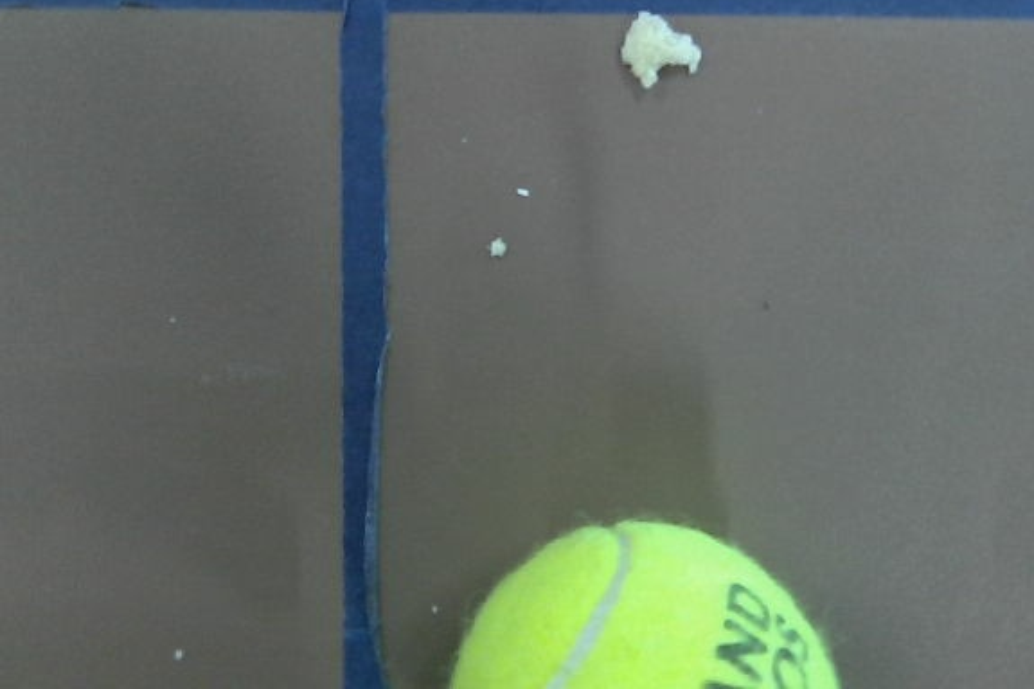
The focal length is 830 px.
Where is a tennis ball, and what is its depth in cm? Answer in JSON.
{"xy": [639, 617], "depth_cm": 13.1}
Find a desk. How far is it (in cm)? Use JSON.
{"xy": [847, 292], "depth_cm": 18.2}
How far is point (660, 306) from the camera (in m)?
0.181
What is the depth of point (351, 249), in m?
0.178
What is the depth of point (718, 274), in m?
0.181
